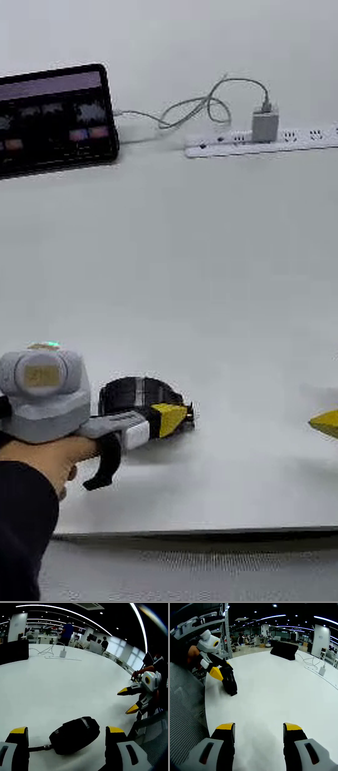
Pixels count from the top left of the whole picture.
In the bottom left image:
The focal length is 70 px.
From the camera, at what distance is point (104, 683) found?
389 mm

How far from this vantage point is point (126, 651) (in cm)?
424.6

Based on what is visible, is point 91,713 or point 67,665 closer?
point 91,713

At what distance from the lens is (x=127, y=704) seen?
330 mm

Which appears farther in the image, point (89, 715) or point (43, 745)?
point (89, 715)

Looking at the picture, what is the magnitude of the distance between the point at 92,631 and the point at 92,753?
6967 millimetres

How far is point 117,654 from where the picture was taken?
481.1 centimetres

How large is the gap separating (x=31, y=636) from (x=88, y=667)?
289.5 cm

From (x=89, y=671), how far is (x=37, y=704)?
1.068 ft

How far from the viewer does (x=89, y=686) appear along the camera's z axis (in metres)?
0.309

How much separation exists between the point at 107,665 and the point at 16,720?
83.7 cm

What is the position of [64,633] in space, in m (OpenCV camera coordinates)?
(-0.533, -1.799, 1.944)

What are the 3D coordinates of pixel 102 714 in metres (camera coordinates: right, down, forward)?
(0.061, 0.087, 0.222)

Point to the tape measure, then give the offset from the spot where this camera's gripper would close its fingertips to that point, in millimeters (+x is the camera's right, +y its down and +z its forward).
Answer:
(74, 735), offset (7, -1, -27)

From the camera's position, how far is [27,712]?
0.132m

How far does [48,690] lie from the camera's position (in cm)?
20.9

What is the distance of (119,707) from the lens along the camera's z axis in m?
0.286

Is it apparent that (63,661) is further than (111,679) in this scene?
No
